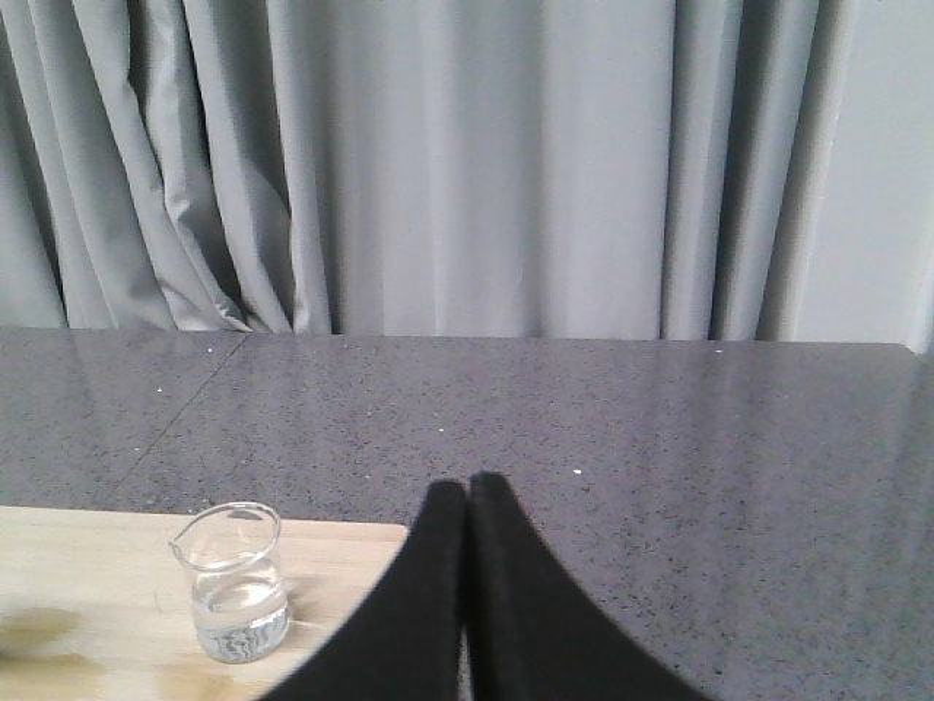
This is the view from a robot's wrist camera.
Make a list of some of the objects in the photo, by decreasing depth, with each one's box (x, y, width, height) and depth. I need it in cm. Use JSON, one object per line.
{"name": "gray curtain", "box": [0, 0, 934, 350], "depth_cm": 68.9}
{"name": "light wooden board", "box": [0, 507, 407, 194], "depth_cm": 38.6}
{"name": "clear glass beaker", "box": [169, 502, 121, 161], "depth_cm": 35.6}

